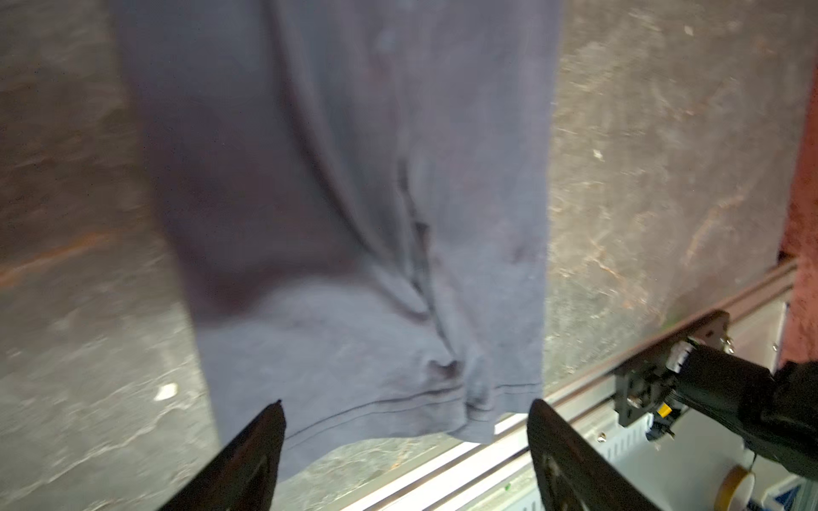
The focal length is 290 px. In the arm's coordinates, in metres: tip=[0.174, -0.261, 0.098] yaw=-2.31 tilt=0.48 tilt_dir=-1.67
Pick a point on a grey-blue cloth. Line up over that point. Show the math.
Grey-blue cloth: at (345, 126)
Going straight down, the gripper lands at: (346, 316)
Offset right in the image ≈ 0.002 m
Offset up in the image ≈ 0.100 m
Image right, in the arm's axes = (cos(yaw), sin(yaw)) = (cos(-2.31), sin(-2.31)) = (-0.674, -0.739)
Image up, in the arm's axes = (-sin(yaw), cos(yaw)) = (0.739, -0.674)
Move = offset right × image right + offset up × image up = 0.002 × (-0.674, -0.739) + 0.100 × (0.739, -0.674) = (0.073, -0.069) m
New position = tip + move = (0.174, -0.261) + (0.073, -0.069) = (0.247, -0.330) m
Distance to move = √(0.073² + (-0.069)²) = 0.100 m
Lined up to begin with (within 0.02 m)? 0.100 ≥ 0.02, so no
